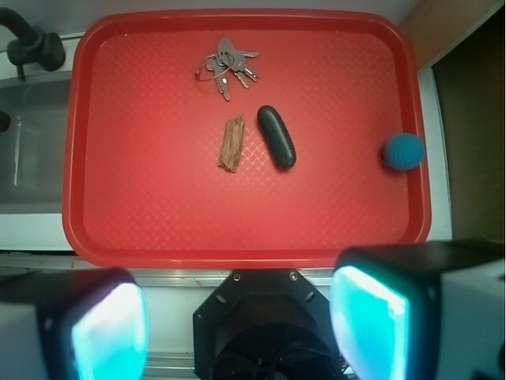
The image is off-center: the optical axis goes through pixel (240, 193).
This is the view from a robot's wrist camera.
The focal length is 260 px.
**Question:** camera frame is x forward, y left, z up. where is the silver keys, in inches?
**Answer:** 11.7, 0.5, 5.9

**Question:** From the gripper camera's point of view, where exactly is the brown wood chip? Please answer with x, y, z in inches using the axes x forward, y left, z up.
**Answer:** 11.0, 0.4, 2.1

